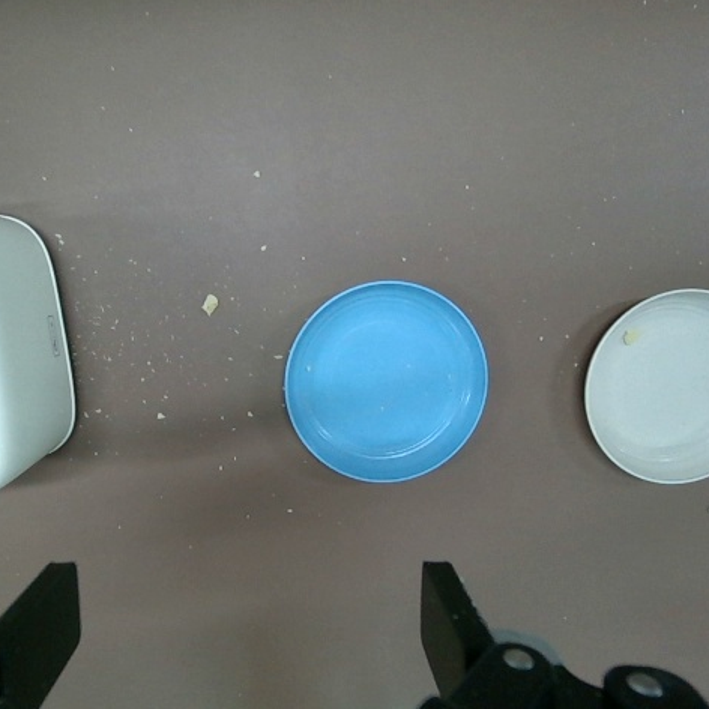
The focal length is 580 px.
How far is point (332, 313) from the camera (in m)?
0.561
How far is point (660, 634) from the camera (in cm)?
63.5
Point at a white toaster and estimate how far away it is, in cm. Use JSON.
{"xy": [6, 334], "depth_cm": 43.4}
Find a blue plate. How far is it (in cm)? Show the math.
Pixel: (388, 379)
Endpoints: (284, 382), (488, 382)
Size in pixels = 488 - 284 = 204 px
Actual size ≈ 20.0 cm
Distance = focal length · actual size / size in pixels = 580 · 20.0 / 204 = 56.9 cm
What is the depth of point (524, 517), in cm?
61.0
